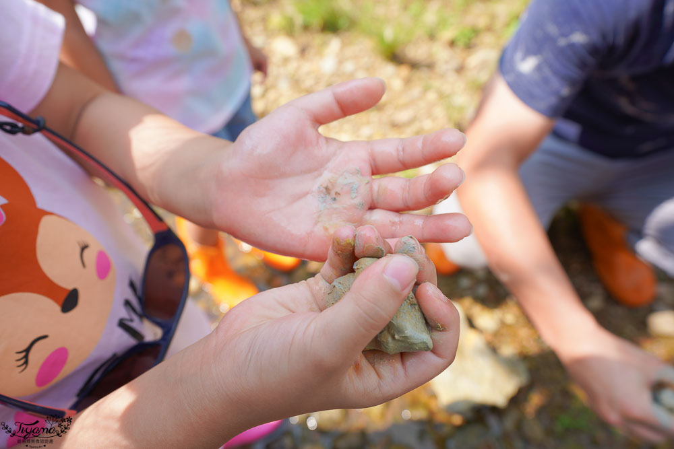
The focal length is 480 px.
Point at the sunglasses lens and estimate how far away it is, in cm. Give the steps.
Location: (122, 374)
Opposite edges: (76, 408), (160, 346)
Size in the image = √((160 - 76)² + (408 - 346)²) = 104 px
True size ≈ 6.5 cm
Distance = focal length · true size / size in the image = 480 · 6.5 / 104 = 30.0 cm
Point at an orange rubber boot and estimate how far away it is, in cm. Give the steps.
Location: (617, 258)
Opposite edges: (583, 204), (645, 304)
Size in the image = √((645 - 583)² + (304 - 204)²) = 118 px
True size ≈ 14.0 cm
Distance = focal length · true size / size in the image = 480 · 14.0 / 118 = 56.9 cm
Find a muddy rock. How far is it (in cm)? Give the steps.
Location: (401, 323)
Opposite edges: (342, 276), (429, 350)
Size in the image = √((429 - 342)² + (350 - 276)²) = 114 px
True size ≈ 6.2 cm
Distance = focal length · true size / size in the image = 480 · 6.2 / 114 = 26.1 cm
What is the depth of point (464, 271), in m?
0.58
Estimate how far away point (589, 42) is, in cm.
38.8
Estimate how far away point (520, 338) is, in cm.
52.6
